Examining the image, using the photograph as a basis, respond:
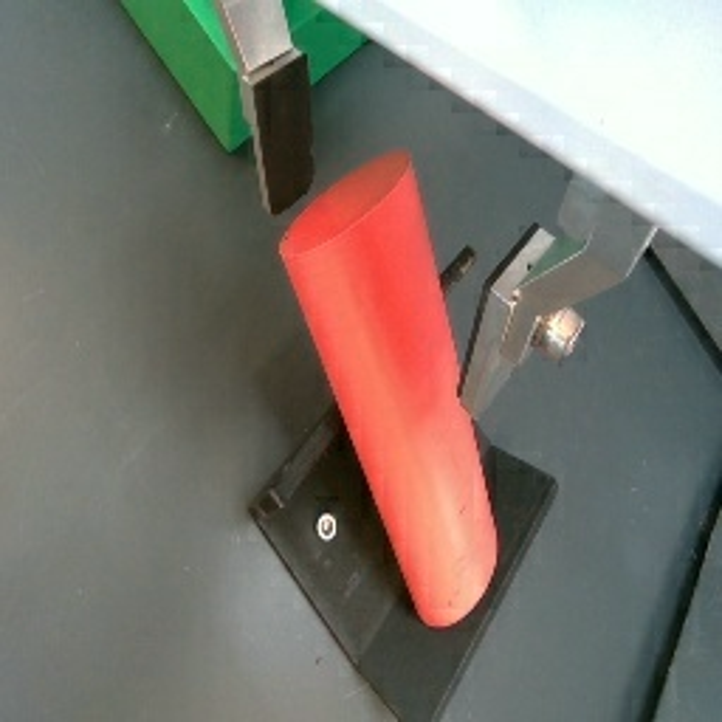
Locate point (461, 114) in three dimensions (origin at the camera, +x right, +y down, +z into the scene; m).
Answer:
(0.079, -0.136, 0.321)

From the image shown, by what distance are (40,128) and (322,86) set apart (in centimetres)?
16.0

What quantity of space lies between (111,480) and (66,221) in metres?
0.10

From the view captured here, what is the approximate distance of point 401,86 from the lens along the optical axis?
0.31 metres

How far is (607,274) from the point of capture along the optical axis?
0.09 m

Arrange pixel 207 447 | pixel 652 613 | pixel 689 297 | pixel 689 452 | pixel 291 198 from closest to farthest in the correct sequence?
pixel 291 198 → pixel 207 447 → pixel 652 613 → pixel 689 452 → pixel 689 297

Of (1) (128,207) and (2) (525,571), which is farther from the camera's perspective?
(2) (525,571)

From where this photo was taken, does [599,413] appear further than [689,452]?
No

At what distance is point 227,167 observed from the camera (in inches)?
9.89

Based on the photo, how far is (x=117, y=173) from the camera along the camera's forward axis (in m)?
0.23

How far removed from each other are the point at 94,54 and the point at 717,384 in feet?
1.54

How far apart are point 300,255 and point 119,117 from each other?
0.17 m

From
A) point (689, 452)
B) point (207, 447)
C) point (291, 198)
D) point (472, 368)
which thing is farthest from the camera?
point (689, 452)

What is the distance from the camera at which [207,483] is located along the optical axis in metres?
0.21

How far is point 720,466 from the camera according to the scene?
12.98 inches

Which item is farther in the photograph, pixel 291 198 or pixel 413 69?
pixel 413 69

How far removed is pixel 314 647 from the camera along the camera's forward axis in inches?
8.30

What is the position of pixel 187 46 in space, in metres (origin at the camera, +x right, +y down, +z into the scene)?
(-0.085, -0.122, 0.225)

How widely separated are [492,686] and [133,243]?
0.26m

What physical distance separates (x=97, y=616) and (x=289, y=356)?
124 mm

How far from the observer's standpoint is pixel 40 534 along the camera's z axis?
18.6cm

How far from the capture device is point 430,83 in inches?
12.51

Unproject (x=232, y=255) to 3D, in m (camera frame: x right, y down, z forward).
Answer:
(-0.066, -0.043, 0.241)
